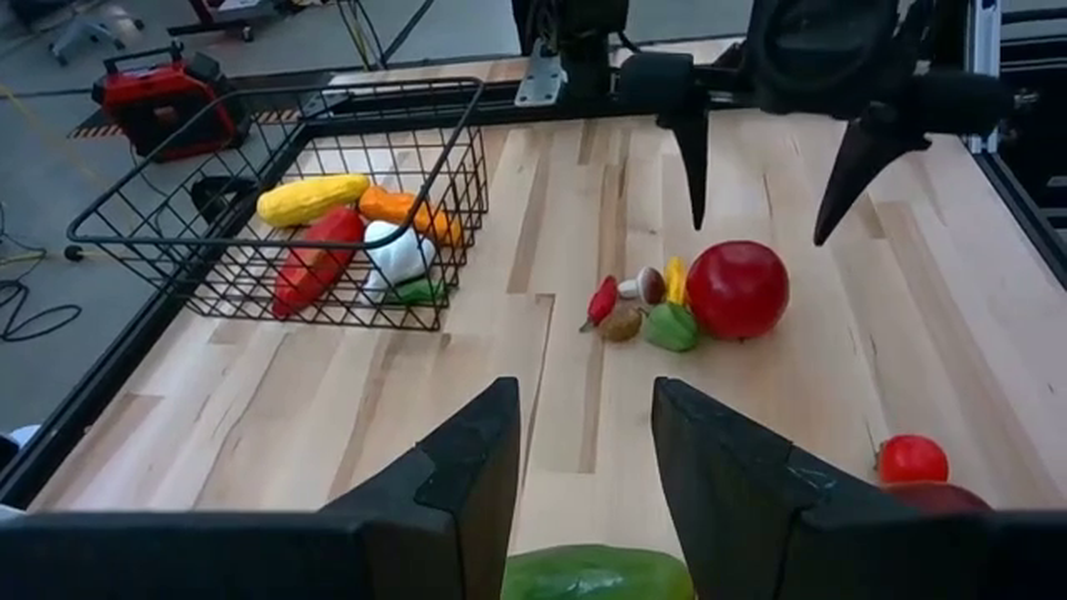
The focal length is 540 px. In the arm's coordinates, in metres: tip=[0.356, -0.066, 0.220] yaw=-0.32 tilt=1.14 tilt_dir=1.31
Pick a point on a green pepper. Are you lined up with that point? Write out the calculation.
Green pepper: pixel (596, 572)
Spot straight below the gripper: below the picture
Error right in the picture ≈ -0.005 m
Error up in the picture ≈ 0.032 m
Picture right, in the arm's axes = (cos(yaw), sin(yaw)) = (cos(-0.32), sin(-0.32)) = (0.949, -0.315)
Picture up, in the arm's axes = (-sin(yaw), cos(yaw)) = (0.315, 0.949)
Move = error right · picture right + error up · picture up = -0.005 · (0.949, -0.315) + 0.032 · (0.315, 0.949) = (0.005, 0.032) m
Goal = tip + move = (0.356, -0.066) + (0.005, 0.032) = (0.361, -0.034) m
Distance to move = √(0.005² + 0.032²) = 0.032 m
Lined up (within 0.02 m)? 0.032 ≥ 0.02, so no
